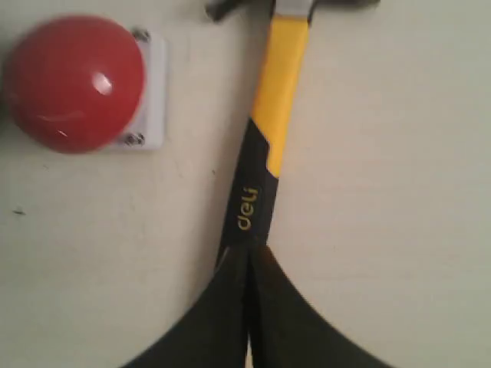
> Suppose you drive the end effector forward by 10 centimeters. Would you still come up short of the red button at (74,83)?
Yes
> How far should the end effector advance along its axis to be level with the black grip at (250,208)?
Roughly 11.9 centimeters
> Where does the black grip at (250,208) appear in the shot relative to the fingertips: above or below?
Above
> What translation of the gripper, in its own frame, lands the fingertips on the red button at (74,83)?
Left 10.1 centimeters, up 4.2 centimeters and forward 13.1 centimeters
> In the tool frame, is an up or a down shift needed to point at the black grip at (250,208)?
Down
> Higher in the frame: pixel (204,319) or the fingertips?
The fingertips
